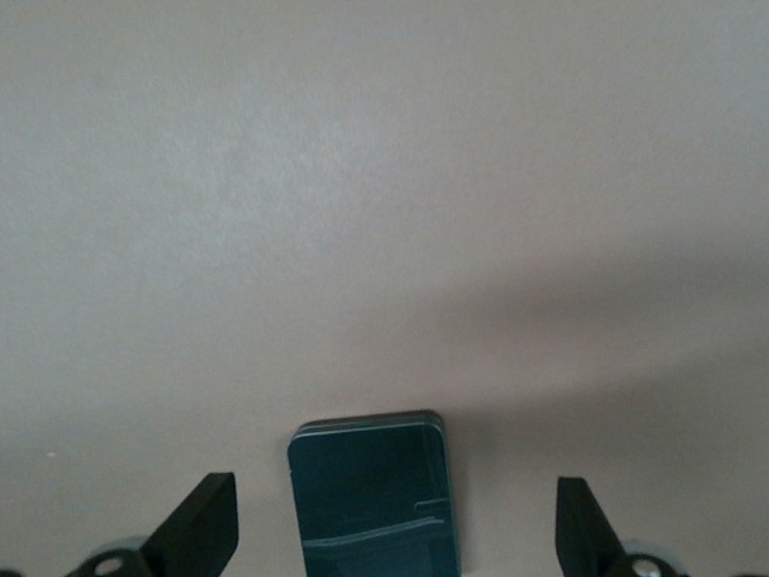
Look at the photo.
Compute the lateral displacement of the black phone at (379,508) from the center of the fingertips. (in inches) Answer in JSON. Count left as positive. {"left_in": 0.6}
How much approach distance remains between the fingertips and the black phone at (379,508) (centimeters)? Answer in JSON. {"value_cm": 8.0}
